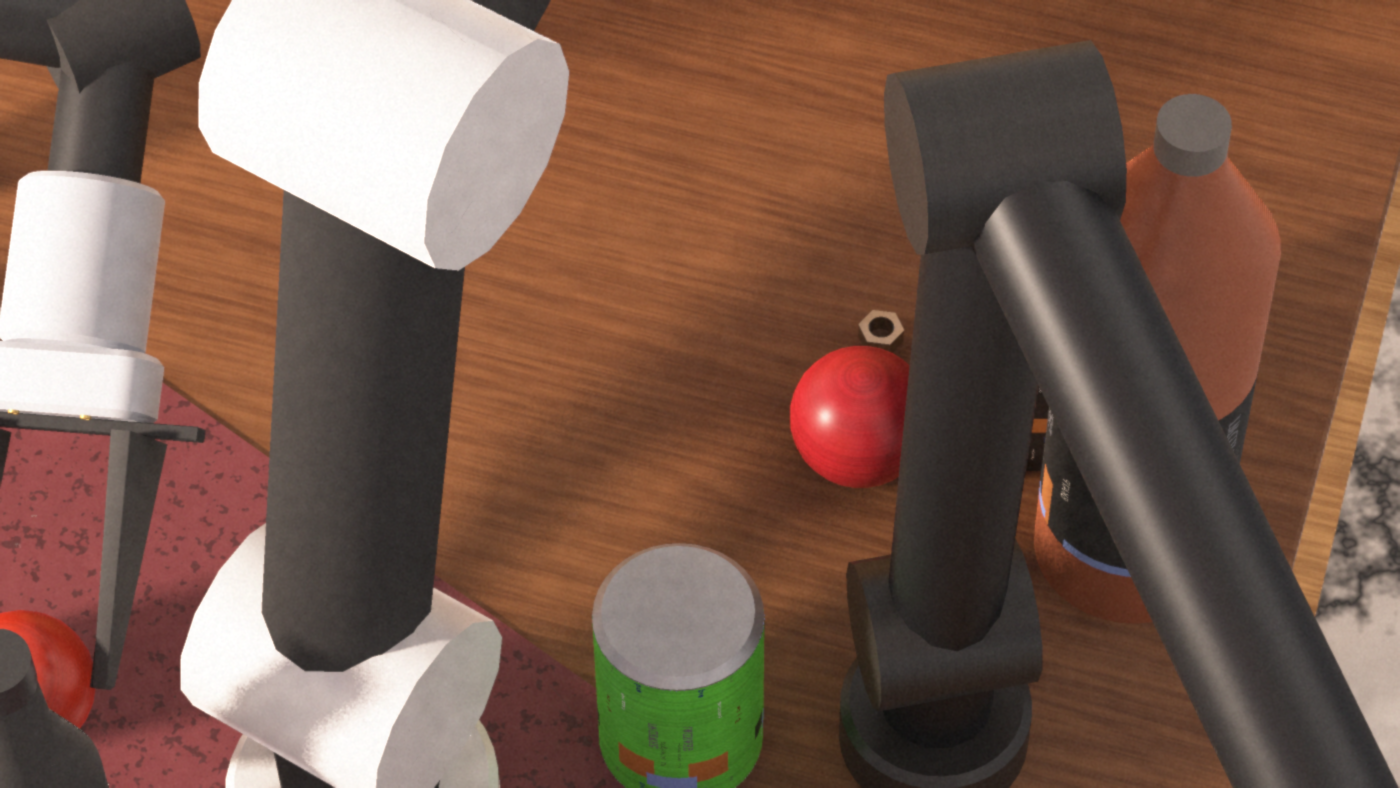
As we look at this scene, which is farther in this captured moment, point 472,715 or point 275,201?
point 275,201

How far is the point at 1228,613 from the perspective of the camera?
4.114 feet

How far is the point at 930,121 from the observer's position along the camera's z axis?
1280 millimetres

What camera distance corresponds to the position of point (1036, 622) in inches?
62.36

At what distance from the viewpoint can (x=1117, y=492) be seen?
127.1 cm

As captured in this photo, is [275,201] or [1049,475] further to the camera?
[275,201]

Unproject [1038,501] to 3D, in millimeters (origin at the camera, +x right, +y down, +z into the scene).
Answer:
(157, 50, 1732)

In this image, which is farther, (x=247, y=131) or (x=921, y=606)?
(x=921, y=606)

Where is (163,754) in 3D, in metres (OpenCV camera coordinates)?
(-0.243, 0.163, 1.690)

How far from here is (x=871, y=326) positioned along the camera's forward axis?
5.979 feet

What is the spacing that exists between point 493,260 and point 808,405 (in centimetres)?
20.6

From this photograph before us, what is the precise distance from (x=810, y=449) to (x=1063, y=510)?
0.13m

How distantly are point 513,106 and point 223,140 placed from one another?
4.20 inches

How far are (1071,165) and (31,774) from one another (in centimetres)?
50.0

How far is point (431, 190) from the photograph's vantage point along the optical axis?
130.0 centimetres

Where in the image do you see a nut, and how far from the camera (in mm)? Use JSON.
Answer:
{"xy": [884, 323], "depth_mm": 1823}

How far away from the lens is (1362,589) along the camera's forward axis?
8.637 ft

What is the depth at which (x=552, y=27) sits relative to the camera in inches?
76.40

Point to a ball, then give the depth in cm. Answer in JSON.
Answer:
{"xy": [852, 416], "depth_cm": 172.4}
